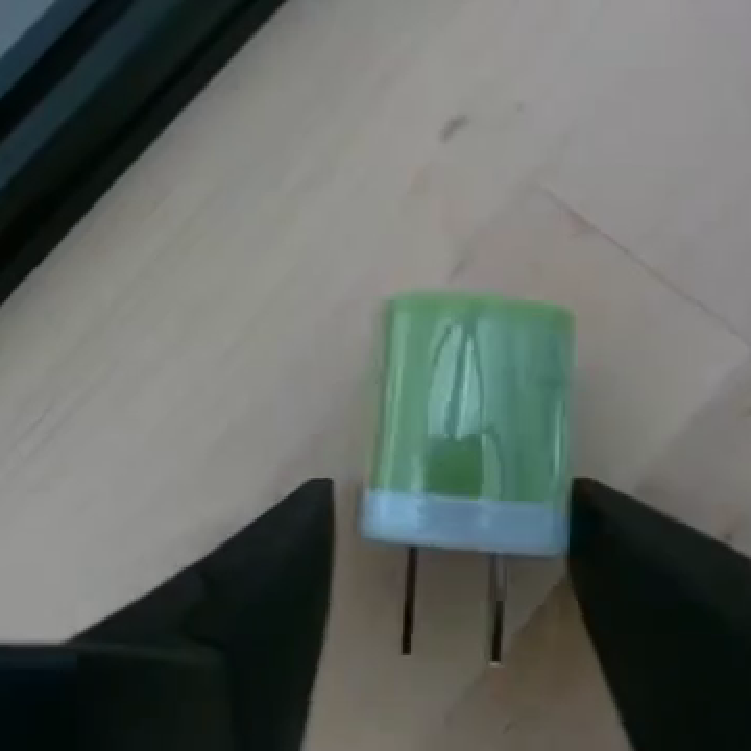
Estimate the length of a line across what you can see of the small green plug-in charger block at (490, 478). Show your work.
True span: about 2.8 cm
Opposite edges: (370, 465), (569, 487)
Apparent span = sqrt((569 - 370)^2 + (487 - 465)^2) = 200 px
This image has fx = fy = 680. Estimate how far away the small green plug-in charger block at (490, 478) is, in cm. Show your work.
Distance from the camera = focal length * true span / apparent span = 680 * 2.8 / 200 = 9.5 cm
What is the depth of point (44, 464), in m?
0.124
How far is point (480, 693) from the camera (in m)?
0.109
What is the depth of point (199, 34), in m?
0.127
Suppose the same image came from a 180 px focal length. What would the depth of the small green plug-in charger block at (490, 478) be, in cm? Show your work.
Distance from the camera = focal length * true span / apparent span = 180 * 2.8 / 200 = 2.5 cm
